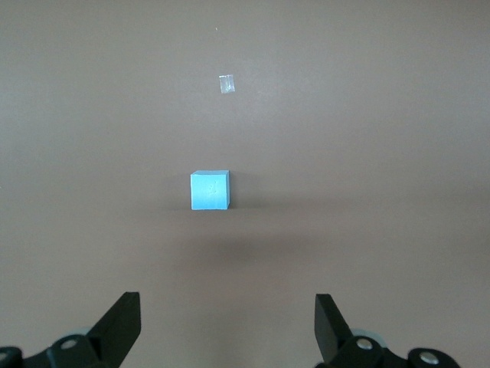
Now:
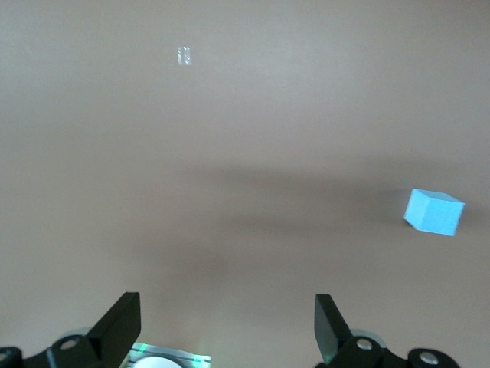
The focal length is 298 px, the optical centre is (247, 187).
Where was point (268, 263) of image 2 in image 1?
[333, 284]
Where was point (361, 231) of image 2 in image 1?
[425, 235]
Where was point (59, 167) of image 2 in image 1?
[101, 214]
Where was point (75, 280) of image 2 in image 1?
hidden
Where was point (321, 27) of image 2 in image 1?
[360, 41]
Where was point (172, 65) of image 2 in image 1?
[215, 94]
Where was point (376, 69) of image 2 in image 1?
[417, 73]
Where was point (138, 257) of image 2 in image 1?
[193, 300]
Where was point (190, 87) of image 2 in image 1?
[235, 114]
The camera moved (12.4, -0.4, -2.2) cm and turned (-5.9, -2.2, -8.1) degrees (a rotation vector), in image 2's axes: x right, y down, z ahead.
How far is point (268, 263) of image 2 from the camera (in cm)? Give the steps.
Match in image 1: (333, 284)
Lens distortion: small
Corrected for the turn = (333, 284) rotated by (5.9, 2.2, 8.1) degrees = (331, 264)
Shift in x = 331 - 268 = 63 px
Pixels from centre = 331 - 247 = 84 px
Depth = (focal length × move right - pixels from centre × move ahead) / shift = (298 × 12.4 - 84 × (-2.2)) / 63 = (3695.2 - (-184.8)) / 63 = 3880 / 63 = 61.6 cm
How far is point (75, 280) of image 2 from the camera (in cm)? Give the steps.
Match in image 1: hidden, so can't triangulate
Depth by eye ≈ 66.8 cm
